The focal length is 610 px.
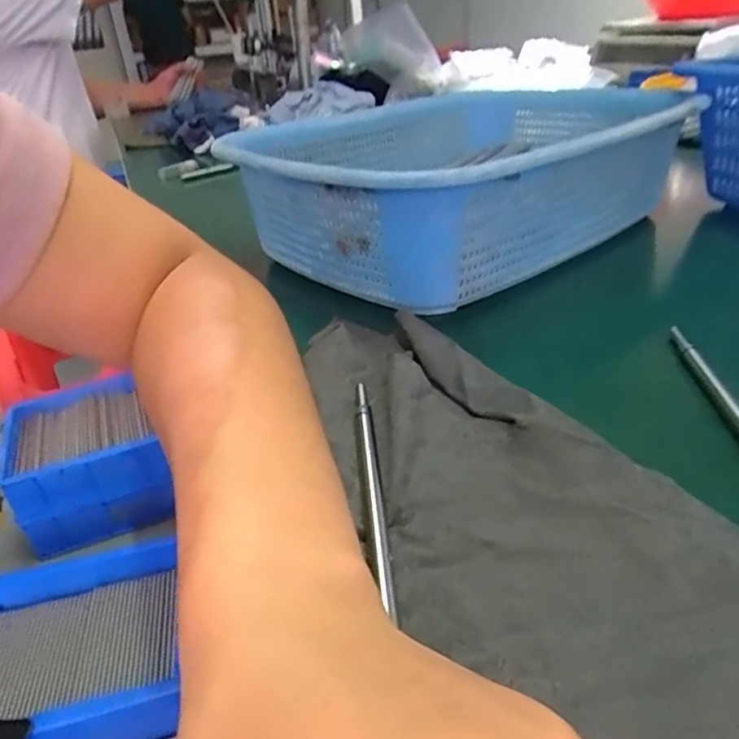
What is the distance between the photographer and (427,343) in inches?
11.90

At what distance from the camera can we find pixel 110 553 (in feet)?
3.526

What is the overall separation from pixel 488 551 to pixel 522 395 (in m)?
0.086

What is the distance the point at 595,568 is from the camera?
19.2cm

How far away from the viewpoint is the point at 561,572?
7.54 inches

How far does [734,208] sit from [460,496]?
38.0cm

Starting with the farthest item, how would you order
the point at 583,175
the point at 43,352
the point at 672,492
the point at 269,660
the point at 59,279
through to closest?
the point at 43,352 → the point at 583,175 → the point at 59,279 → the point at 672,492 → the point at 269,660

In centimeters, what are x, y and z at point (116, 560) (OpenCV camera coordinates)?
(-44.7, 33.8, 107.2)

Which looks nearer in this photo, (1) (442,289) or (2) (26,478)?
(1) (442,289)

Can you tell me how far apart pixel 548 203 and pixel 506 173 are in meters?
0.069

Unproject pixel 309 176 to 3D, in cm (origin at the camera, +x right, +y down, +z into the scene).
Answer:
(-3.4, -10.9, 34.2)

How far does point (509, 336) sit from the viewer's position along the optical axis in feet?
1.448

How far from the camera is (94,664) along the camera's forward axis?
97.9 centimetres

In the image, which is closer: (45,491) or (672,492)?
(672,492)

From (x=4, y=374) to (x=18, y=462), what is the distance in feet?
0.701

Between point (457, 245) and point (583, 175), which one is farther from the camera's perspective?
point (583, 175)

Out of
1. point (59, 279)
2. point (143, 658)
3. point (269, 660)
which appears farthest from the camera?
point (143, 658)

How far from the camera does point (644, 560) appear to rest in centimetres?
19.1

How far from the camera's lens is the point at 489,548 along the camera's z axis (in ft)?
0.658

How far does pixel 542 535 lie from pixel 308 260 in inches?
9.88

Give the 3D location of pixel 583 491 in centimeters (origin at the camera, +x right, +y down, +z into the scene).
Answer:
(7.6, 4.4, 21.6)

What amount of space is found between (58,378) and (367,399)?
1.516 m

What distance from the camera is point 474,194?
316 millimetres
